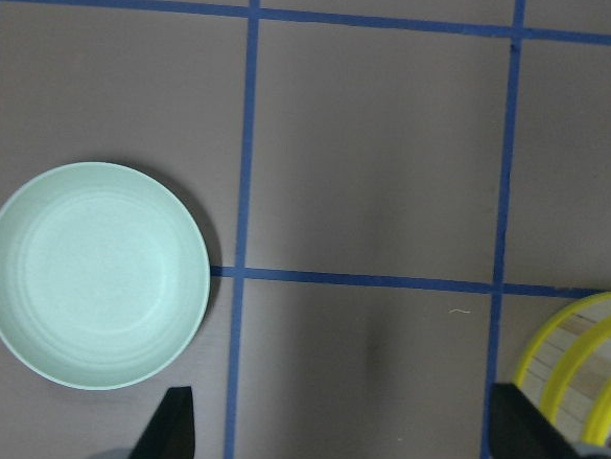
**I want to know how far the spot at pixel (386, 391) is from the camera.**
18.1 inches.

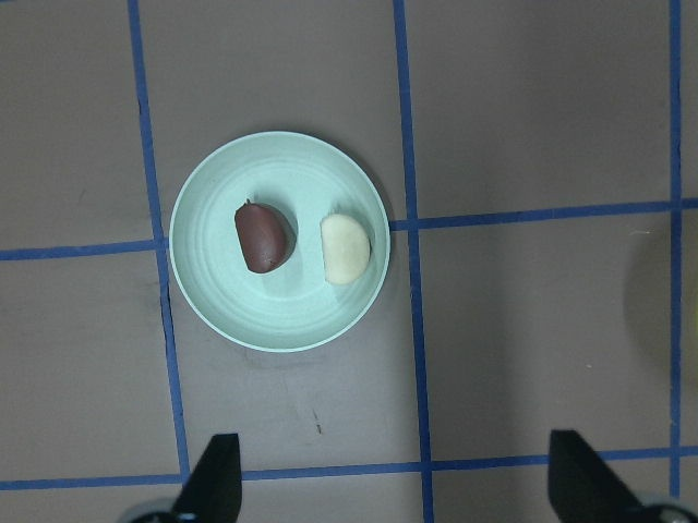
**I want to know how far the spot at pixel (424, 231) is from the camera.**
18.7 inches.

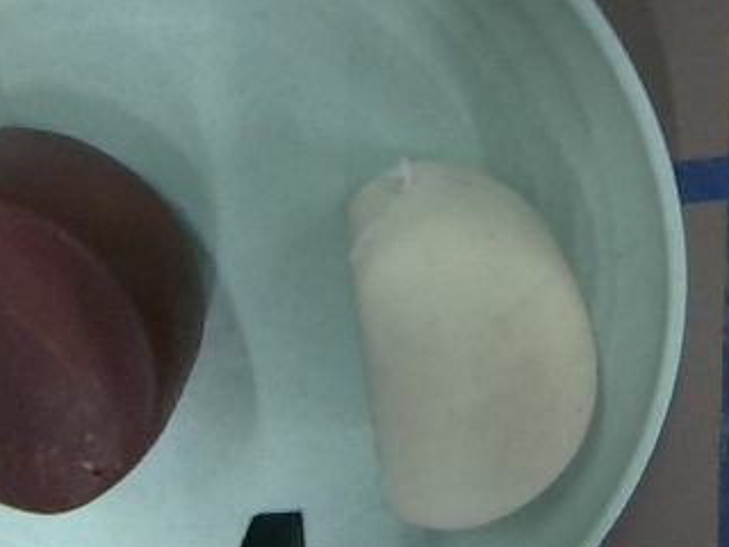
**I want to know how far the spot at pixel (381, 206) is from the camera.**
7.4 inches.

